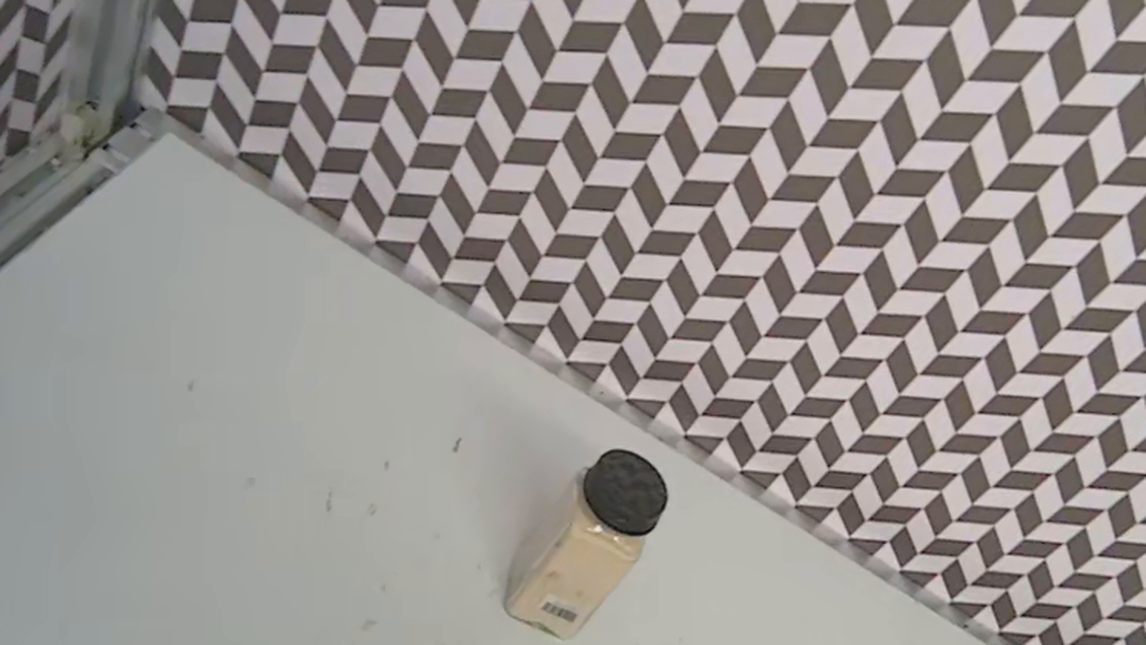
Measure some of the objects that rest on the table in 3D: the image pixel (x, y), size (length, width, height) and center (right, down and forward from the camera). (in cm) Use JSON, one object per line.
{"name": "beige bottle with black cap", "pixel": [621, 498], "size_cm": [4.5, 3.8, 10.3], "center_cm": [0.2, 11.9, 54.1]}

